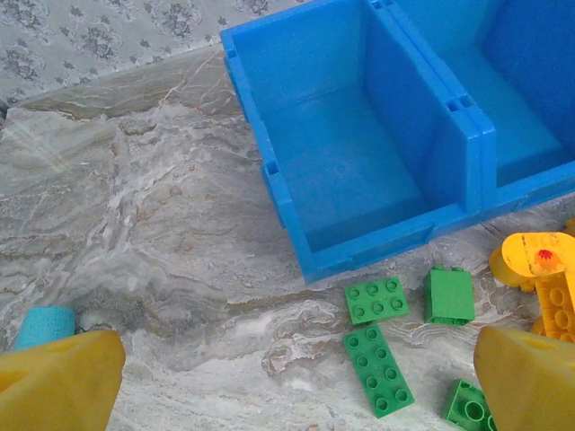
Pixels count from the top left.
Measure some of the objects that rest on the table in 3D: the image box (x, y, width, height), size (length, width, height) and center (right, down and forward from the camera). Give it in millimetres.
green toy brick: [423, 267, 52, 59]; [42, 37, 32]; [131, 70, 291] mm

